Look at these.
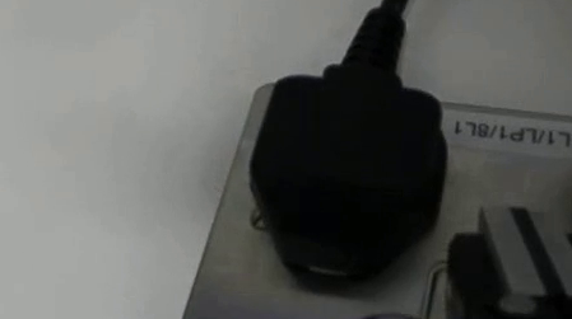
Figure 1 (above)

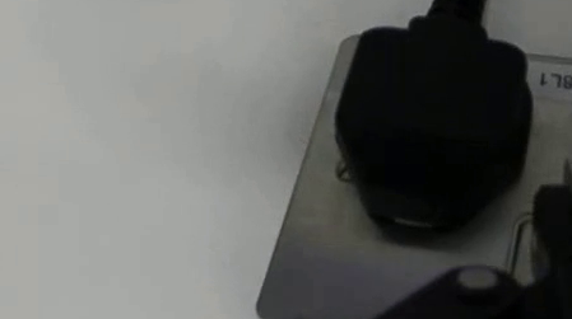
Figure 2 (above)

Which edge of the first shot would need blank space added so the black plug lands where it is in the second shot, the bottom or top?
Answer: bottom
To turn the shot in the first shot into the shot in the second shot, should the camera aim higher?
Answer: no
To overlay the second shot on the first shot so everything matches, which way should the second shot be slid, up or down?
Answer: down
